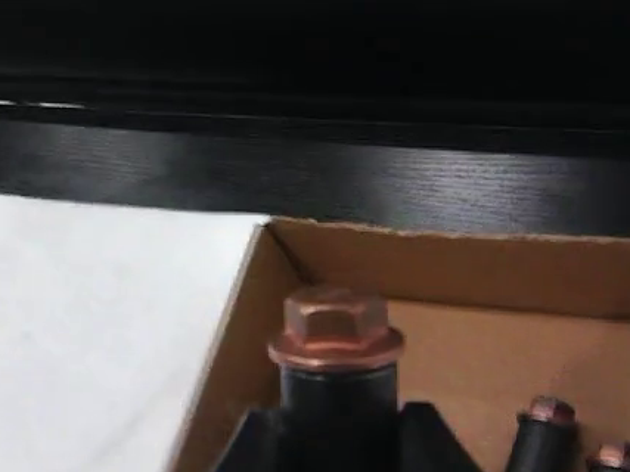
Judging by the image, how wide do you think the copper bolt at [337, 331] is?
0.6 inches

